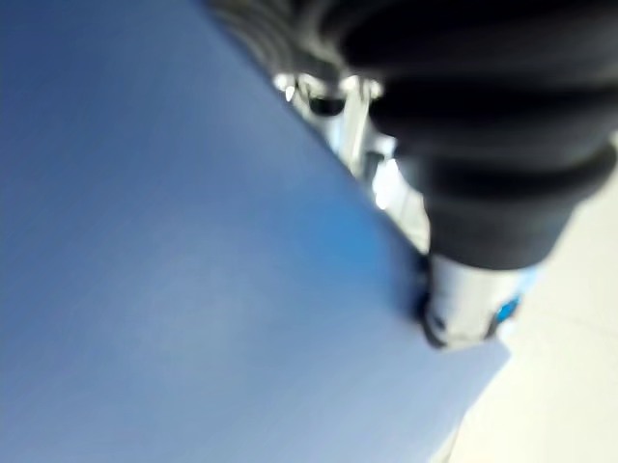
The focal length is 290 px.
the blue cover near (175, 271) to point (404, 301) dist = 6.1 centimeters
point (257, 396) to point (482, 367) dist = 9.4 centimeters
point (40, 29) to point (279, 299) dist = 5.8 centimeters
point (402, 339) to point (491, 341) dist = 4.7 centimeters
